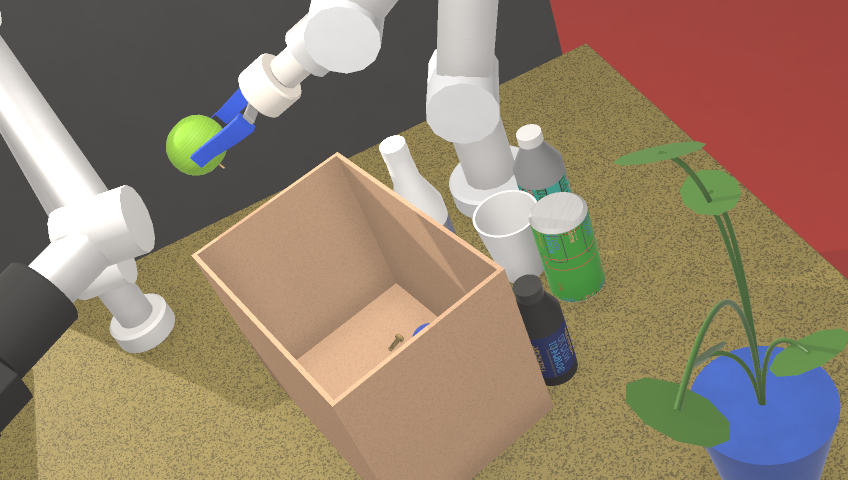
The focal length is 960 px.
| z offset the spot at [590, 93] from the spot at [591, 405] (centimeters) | 37.9 |
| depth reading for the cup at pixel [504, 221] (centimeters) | 117.0 |
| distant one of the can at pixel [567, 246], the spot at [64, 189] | can at pixel [567, 246] |
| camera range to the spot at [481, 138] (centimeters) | 117.4 |
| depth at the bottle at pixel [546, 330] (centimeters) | 98.0 |
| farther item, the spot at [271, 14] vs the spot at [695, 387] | spot at [271, 14] |
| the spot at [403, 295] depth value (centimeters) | 120.5 |
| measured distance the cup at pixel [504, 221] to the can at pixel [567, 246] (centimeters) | 13.9 |
